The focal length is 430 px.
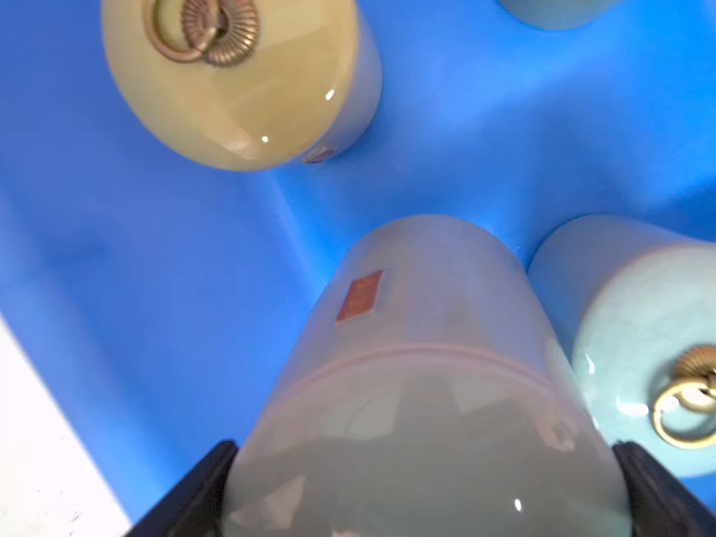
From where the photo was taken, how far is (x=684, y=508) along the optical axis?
69 mm

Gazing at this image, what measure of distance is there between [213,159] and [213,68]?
0.092ft

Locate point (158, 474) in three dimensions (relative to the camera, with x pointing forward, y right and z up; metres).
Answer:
(0.132, -0.052, -0.051)

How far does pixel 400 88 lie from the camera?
8.32 inches

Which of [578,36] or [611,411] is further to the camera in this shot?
[578,36]

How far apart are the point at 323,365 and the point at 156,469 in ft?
0.233

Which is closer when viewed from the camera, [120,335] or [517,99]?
[120,335]

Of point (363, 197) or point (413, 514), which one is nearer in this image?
point (413, 514)

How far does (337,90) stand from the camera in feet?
0.431

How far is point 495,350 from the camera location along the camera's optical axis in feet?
0.264

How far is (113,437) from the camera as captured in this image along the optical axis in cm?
13.0

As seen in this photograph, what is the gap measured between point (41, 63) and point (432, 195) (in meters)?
0.159

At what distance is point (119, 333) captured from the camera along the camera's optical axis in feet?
0.439

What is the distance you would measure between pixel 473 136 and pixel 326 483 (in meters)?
0.176

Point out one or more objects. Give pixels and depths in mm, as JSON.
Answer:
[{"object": "yellow-lidded canister", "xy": [231, 24], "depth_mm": 122}, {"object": "pale tea canister", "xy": [419, 353], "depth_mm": 81}]

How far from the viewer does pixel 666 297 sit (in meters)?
0.131

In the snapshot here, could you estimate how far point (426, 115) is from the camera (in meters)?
0.213

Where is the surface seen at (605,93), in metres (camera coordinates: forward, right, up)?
(0.196, 0.126, 0.083)
